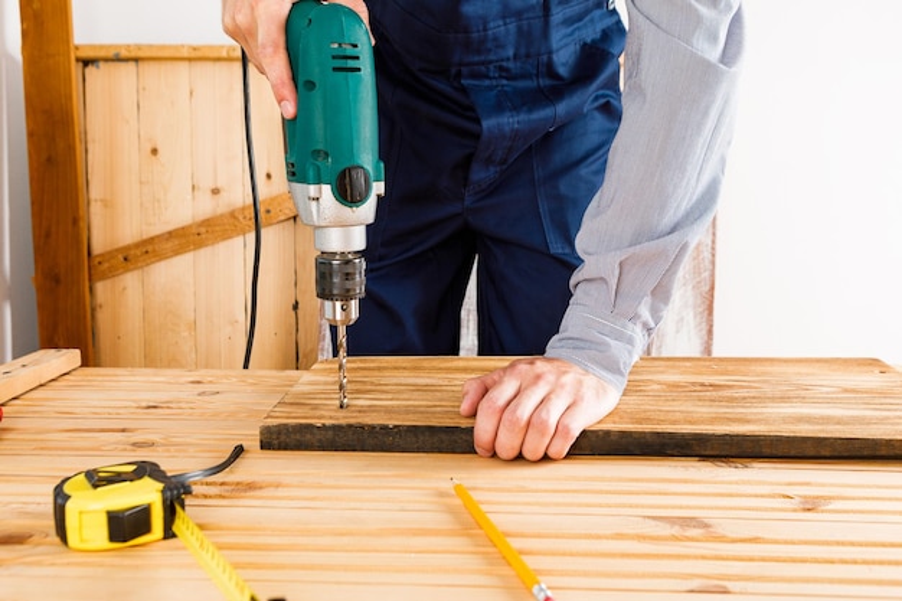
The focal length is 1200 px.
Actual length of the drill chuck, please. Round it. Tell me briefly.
It's about 0.06 m long.
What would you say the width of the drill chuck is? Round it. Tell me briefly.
The drill chuck: about 0.04 m.
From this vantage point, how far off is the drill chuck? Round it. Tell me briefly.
It's 0.98 m away.
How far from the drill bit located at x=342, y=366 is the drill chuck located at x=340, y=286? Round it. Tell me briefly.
0.09 m
